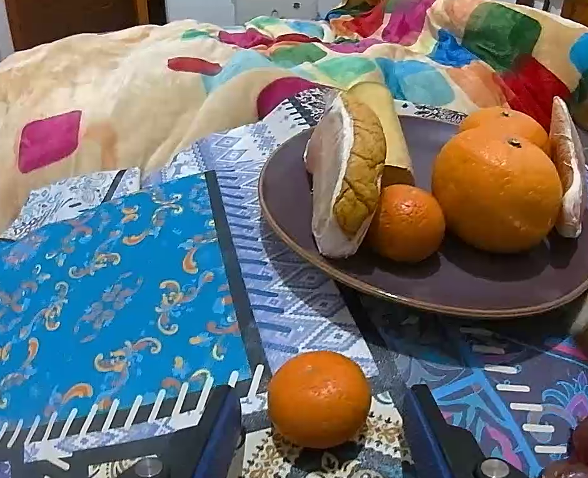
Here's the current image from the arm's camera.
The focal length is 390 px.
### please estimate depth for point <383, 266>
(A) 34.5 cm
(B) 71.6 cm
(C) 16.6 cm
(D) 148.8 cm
C

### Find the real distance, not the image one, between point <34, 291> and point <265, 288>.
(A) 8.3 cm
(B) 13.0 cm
B

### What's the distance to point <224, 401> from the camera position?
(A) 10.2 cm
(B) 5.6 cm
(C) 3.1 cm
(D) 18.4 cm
A

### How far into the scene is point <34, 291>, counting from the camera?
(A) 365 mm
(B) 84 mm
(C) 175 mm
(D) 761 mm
C

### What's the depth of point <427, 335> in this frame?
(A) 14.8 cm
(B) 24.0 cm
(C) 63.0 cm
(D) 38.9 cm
A

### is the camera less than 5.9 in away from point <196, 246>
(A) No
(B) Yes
A

